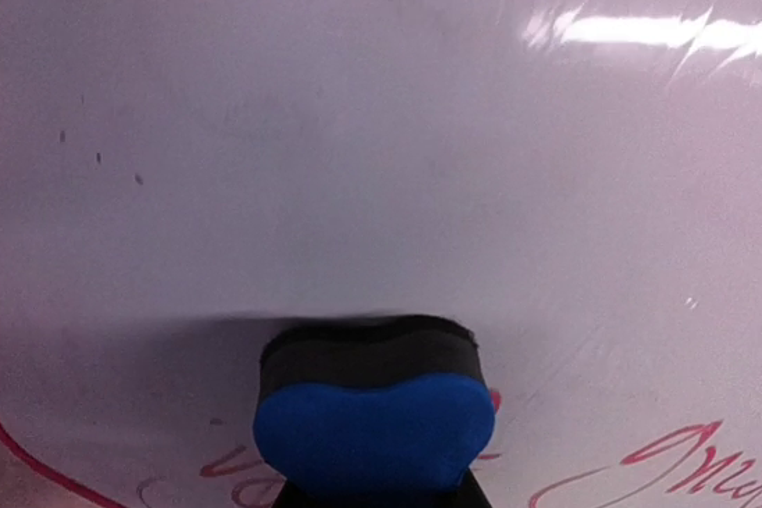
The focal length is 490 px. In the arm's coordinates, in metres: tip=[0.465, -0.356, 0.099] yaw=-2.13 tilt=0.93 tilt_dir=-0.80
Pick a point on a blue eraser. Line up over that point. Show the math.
Blue eraser: at (371, 425)
Spot straight below the gripper: (378, 481)
Gap right in the image ≈ -0.010 m
Gap up in the image ≈ 0.010 m
Image right, in the arm's axes = (cos(yaw), sin(yaw)) = (cos(-2.13), sin(-2.13)) = (-0.531, -0.848)
Image up, in the arm's axes = (-sin(yaw), cos(yaw)) = (0.848, -0.531)
Move = gap right × image right + gap up × image up = -0.010 × (-0.531, -0.848) + 0.010 × (0.848, -0.531) = (0.014, 0.003) m
Goal = tip + move = (0.465, -0.356) + (0.014, 0.003) = (0.479, -0.353) m
Distance to move = √(0.014² + 0.003²) = 0.014 m
Lined up before the move (within 0.02 m)? 0.014 < 0.02, so yes
